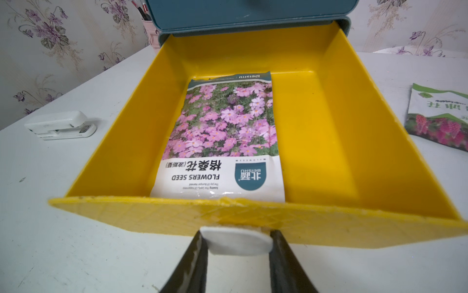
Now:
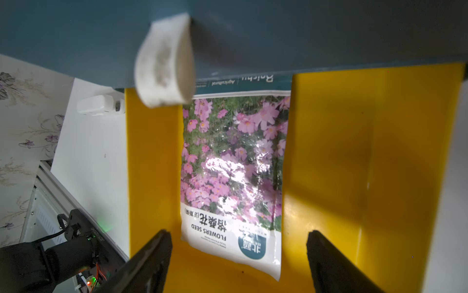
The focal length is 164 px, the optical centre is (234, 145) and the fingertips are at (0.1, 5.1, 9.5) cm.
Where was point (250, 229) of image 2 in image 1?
[248, 160]
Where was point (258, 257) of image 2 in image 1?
[258, 186]
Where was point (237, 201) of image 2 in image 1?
[233, 142]
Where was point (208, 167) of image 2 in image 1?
[207, 119]
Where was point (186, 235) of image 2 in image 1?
[160, 191]
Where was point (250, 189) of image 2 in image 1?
[247, 130]
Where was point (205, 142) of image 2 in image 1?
[206, 105]
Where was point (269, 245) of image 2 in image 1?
[269, 169]
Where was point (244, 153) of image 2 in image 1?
[242, 107]
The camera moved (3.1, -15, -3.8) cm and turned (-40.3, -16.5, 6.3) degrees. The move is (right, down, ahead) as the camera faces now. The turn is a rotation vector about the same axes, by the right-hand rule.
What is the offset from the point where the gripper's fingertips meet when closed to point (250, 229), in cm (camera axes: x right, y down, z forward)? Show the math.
In image 1: (248, 160)
Lens distortion: small
Without the rotation = (248, 160) rotated by (40.3, 16.5, -6.3) degrees = (304, 19)
Parallax in y = 19 - 229 = -210 px
Pixels from centre = 19 - 145 = -126 px
Depth = (focal length * move down - pixels from centre * move ahead) / parallax = (164 * (-15) - (-126) * (-3.8)) / (-210) = (-2460 - 478.8) / (-210) = -2938.8 / (-210) = 14.0 cm
Right of the camera: about 1.3 cm
Down from the camera: about 6.7 cm
Offset = (right, down, depth) - fingertips = (1.3, 6.7, 14.0) - (0.1, 5.1, 9.5) = (1.2, 1.6, 4.5) cm
Would closing now pinch that exact spot? no
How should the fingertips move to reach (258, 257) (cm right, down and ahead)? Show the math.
In image 1: (258, 186)
Lens distortion: small
Without the rotation = (258, 186) rotated by (40.3, 16.5, -6.3) degrees = (315, 54)
Parallax in y = 54 - 257 = -203 px
Pixels from centre = 54 - 145 = -91 px
Depth = (focal length * move down - pixels from centre * move ahead) / parallax = (164 * (-15) - (-91) * (-3.8)) / (-203) = (-2460 - 345.8) / (-203) = -2805.8 / (-203) = 13.8 cm
Right of the camera: about 1.9 cm
Down from the camera: about 8.8 cm
Offset = (right, down, depth) - fingertips = (1.9, 8.8, 13.8) - (0.1, 5.1, 9.5) = (1.8, 3.7, 4.3) cm
Would closing now pinch that exact spot? no
